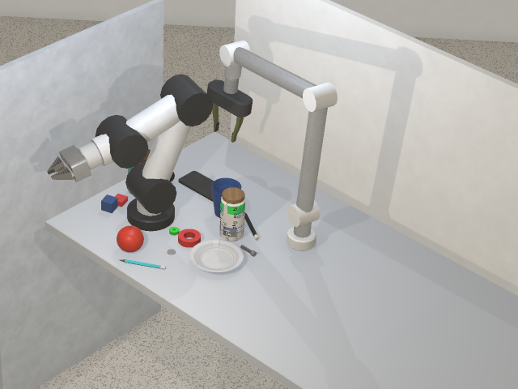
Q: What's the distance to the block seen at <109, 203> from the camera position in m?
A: 3.93 m.
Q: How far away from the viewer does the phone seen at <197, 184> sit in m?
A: 4.07 m.
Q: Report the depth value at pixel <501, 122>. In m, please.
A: 3.64 m.
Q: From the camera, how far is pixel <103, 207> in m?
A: 3.95 m.
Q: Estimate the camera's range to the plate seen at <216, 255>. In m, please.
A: 3.80 m.
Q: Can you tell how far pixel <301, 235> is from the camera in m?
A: 3.83 m.
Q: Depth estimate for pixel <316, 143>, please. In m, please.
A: 3.64 m.
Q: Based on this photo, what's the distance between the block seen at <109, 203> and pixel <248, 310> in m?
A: 0.56 m.
